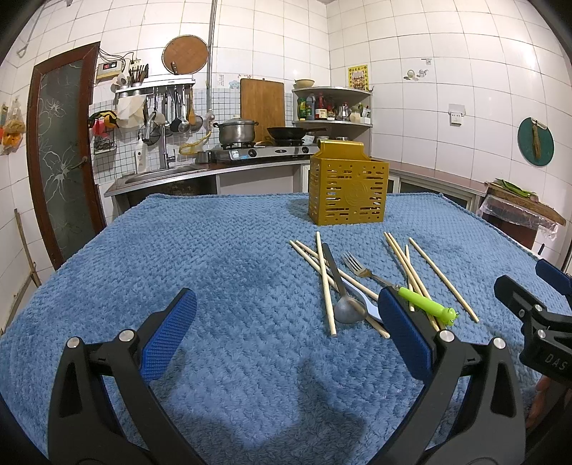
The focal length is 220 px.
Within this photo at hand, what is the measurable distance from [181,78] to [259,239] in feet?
5.165

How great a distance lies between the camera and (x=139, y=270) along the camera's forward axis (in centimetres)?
27.2

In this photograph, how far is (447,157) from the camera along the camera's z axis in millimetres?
1336

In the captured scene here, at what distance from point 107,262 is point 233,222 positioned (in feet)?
0.863

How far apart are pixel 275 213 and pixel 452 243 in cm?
38.9

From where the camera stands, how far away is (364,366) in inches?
6.03

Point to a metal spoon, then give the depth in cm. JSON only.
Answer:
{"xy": [345, 305], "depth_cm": 21.6}

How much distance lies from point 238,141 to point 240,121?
138 millimetres

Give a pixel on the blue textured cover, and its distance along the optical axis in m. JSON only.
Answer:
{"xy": [214, 271], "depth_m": 0.285}

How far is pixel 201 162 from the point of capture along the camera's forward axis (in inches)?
58.44

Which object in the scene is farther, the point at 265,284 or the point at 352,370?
the point at 265,284

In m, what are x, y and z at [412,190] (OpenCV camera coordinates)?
(0.765, -0.228, 1.171)

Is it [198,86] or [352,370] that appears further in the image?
[198,86]

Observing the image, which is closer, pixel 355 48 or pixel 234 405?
pixel 234 405

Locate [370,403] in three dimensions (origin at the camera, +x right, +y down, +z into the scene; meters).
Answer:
(0.064, 0.133, 0.119)

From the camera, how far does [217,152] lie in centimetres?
136.8

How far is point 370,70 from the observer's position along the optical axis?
1606 millimetres

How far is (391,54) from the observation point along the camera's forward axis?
1364 millimetres

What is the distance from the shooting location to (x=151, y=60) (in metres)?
1.035
